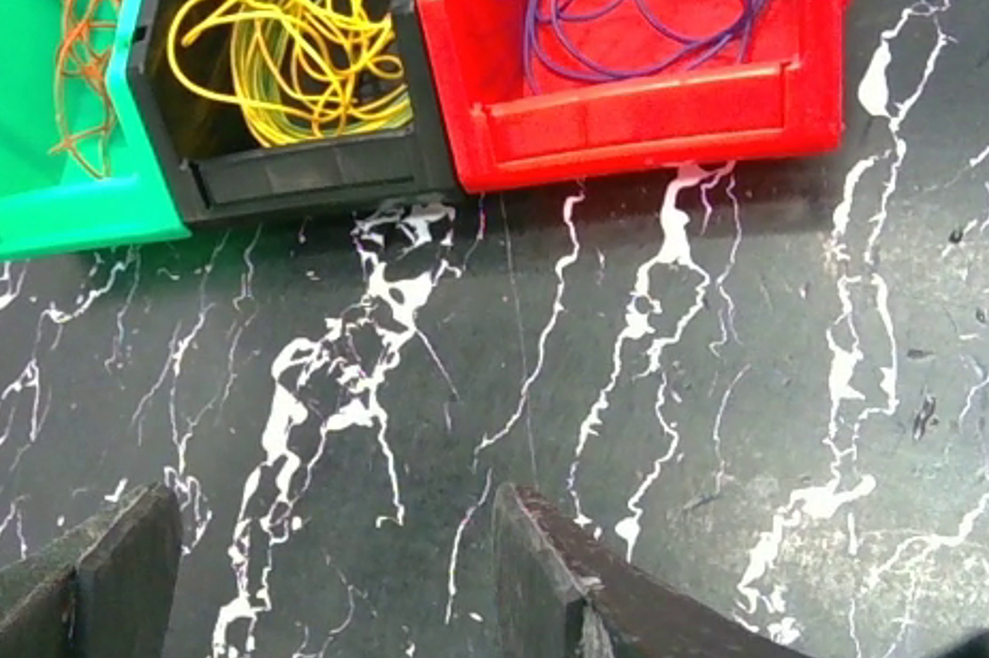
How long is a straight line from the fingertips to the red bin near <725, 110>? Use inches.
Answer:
Something like 7.9 inches.
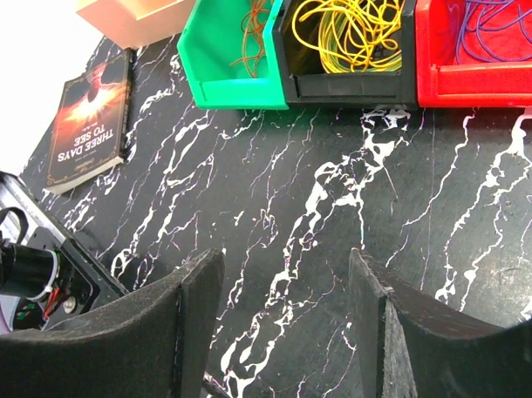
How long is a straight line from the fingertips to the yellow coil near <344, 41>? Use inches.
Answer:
Something like 11.2 inches.
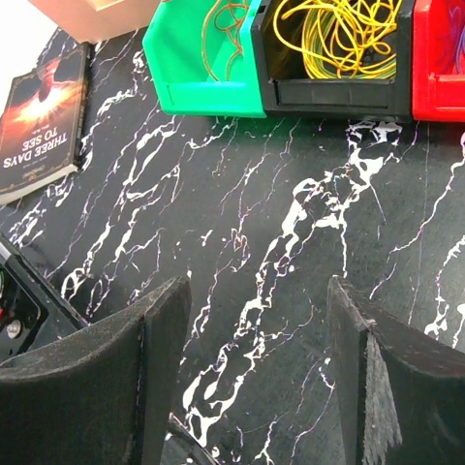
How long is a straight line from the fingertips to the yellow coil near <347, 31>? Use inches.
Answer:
Something like 10.5 inches.
